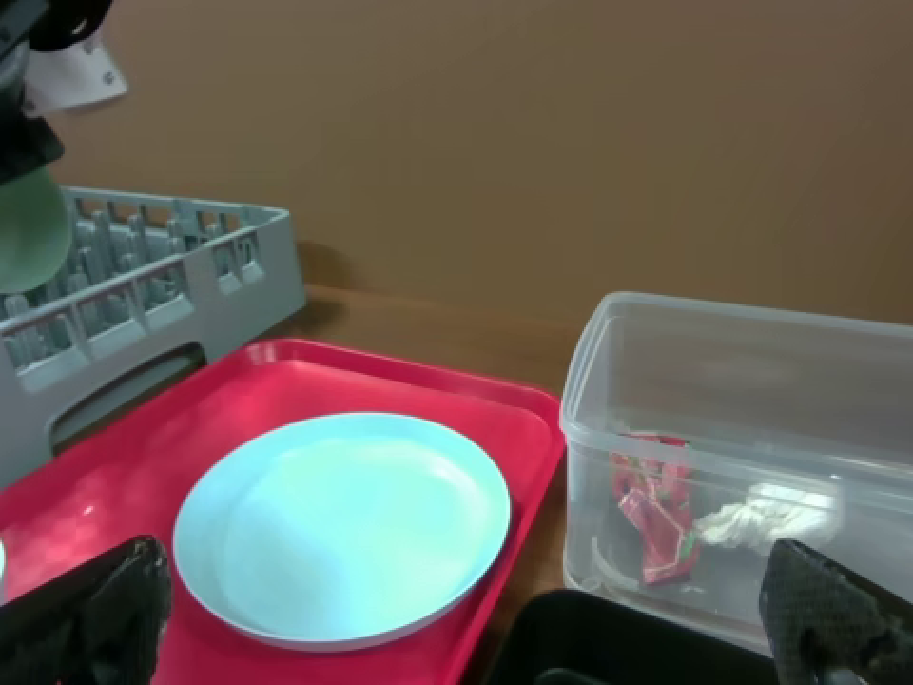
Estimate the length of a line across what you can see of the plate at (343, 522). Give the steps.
True size ≈ 17.9 cm
Opposite edges: (174, 531), (506, 531)
Size in pixels = 506 − 174 = 332 px
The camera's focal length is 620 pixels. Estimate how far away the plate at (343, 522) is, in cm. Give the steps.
Depth = focal length × true size / size in pixels = 620 × 17.9 / 332 = 33.4 cm
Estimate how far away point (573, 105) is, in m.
0.547
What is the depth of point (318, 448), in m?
0.418
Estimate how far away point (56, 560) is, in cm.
33.4
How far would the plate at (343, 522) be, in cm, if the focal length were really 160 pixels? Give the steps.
Depth = focal length × true size / size in pixels = 160 × 17.9 / 332 = 8.6 cm
